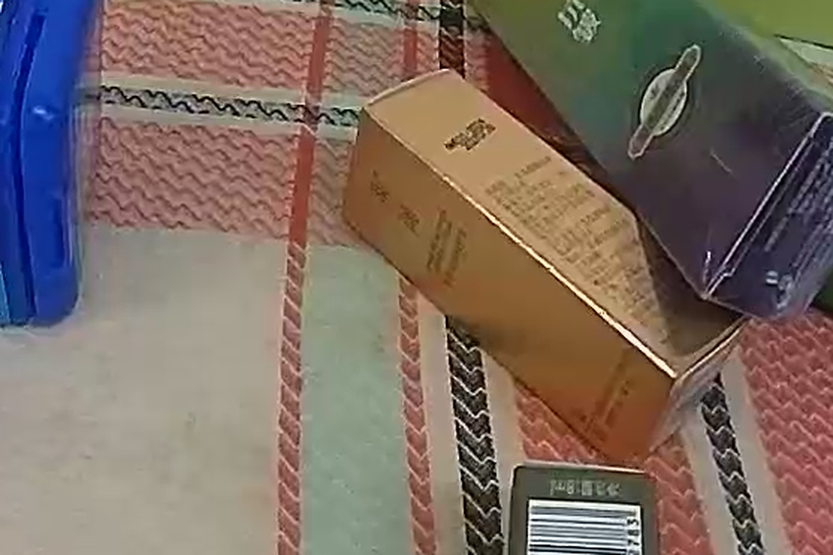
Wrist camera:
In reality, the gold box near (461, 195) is 0.037 m wide.
